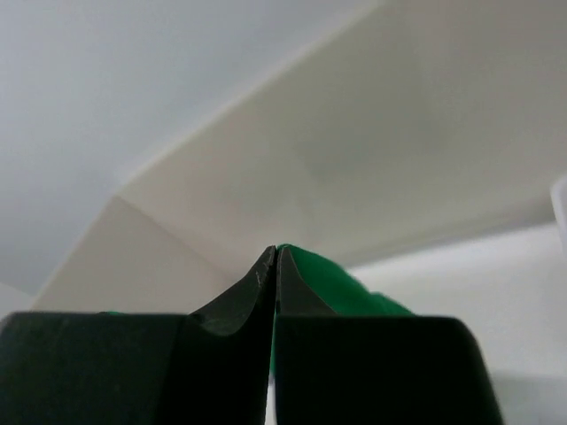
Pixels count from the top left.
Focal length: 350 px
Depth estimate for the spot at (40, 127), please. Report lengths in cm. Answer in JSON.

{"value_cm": 87.4}

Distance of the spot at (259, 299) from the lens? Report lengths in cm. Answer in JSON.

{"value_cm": 9.1}

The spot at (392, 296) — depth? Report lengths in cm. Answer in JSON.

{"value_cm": 83.7}

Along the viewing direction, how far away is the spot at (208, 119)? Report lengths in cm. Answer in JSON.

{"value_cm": 72.3}

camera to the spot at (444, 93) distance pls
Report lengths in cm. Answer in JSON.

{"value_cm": 56.2}

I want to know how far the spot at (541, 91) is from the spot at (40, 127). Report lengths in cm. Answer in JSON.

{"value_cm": 108.2}

